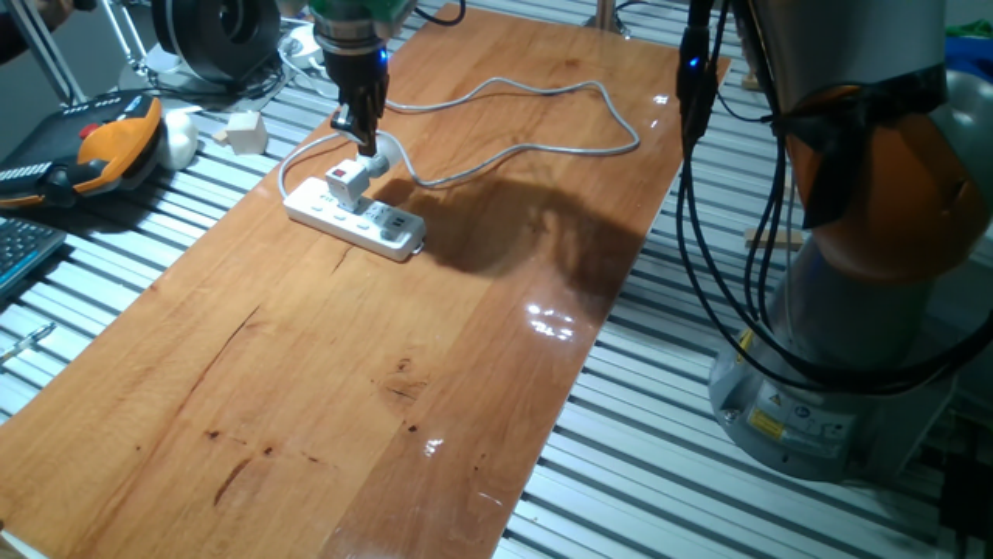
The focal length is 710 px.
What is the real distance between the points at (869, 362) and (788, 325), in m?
0.076
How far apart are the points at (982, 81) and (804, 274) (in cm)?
21.6
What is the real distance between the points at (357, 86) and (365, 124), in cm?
6.9
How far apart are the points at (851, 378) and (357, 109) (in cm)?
62.7
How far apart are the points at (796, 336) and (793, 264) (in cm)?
7.1
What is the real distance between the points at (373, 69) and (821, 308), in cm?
55.8
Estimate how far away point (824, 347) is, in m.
0.664
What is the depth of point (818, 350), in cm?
66.8
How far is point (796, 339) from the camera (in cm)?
68.0
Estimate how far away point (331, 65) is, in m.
0.844
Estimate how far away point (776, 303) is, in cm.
70.1
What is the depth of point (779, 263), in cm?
71.7
